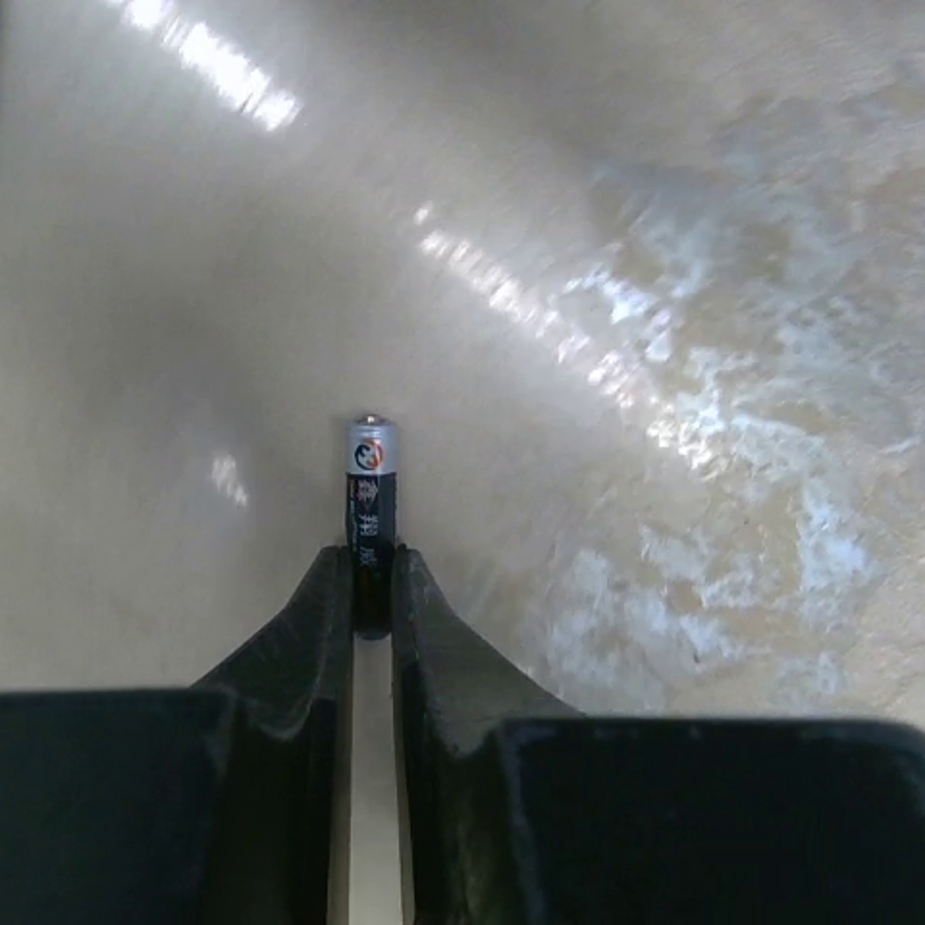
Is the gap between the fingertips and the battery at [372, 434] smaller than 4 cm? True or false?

True

